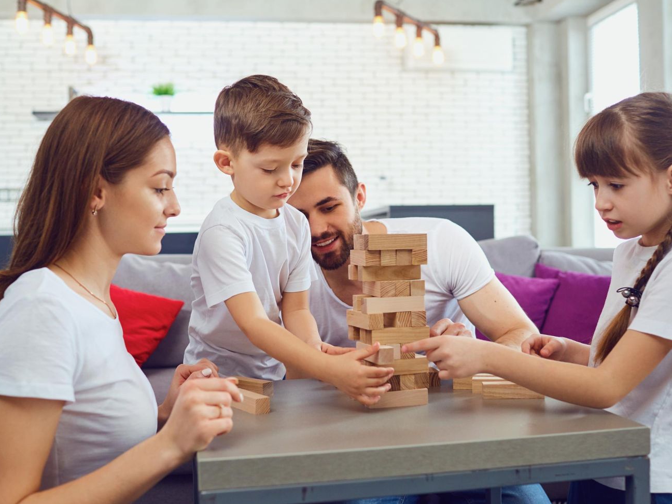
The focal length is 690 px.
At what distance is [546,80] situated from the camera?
321 inches

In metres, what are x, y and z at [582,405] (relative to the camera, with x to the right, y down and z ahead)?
(0.42, 0.26, 1.19)

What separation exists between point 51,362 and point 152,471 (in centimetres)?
22

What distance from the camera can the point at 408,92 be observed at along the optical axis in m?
8.13

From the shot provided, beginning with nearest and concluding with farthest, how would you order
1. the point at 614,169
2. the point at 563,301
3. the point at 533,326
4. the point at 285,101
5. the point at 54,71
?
the point at 614,169
the point at 285,101
the point at 533,326
the point at 563,301
the point at 54,71

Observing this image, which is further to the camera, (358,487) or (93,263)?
(93,263)

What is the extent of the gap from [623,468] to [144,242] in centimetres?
87

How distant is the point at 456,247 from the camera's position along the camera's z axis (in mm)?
2138

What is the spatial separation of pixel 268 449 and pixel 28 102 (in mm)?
7652

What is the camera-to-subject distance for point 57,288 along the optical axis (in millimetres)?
1086

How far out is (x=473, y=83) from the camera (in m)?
8.23

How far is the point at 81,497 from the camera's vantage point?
1.01 m

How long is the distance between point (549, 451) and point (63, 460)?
771 mm

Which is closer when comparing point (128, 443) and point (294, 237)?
point (128, 443)

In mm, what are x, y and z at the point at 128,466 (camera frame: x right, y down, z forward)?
(-311, 321, 1026)

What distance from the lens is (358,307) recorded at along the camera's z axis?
4.28 feet

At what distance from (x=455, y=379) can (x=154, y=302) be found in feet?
6.40

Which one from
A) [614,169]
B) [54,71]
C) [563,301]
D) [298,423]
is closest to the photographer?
[298,423]

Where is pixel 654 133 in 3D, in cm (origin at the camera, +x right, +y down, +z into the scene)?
(61, -23, 134)

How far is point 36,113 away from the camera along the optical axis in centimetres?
745

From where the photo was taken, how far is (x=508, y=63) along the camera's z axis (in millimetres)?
8244

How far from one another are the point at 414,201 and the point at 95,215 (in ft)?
23.4

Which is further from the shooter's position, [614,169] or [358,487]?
[614,169]
